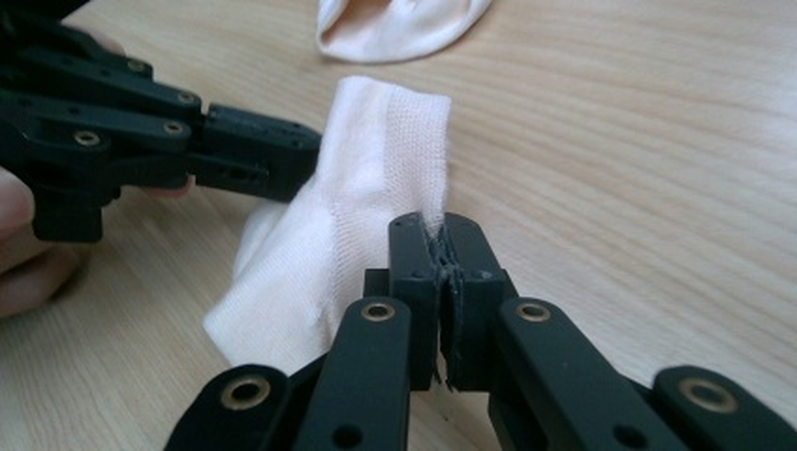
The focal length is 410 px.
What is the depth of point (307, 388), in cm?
6.0
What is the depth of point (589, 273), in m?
0.116
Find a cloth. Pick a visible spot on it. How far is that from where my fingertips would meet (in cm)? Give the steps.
Where the fingertips would meet: at (430, 249), depth ≈ 11.2 cm
Cloth: at (373, 31), depth ≈ 19.9 cm
Forward = object depth - fingertip depth = 19.9 - 11.2 = 8.7 cm
Right of the fingertips ≈ -2.1 cm
Down from the fingertips ≈ -10.1 cm
Total distance = √(forward² + right² + down²) = √(8.7² + (-2.1)² + (-10.1)²) = 13.5 cm
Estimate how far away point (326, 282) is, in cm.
8.8
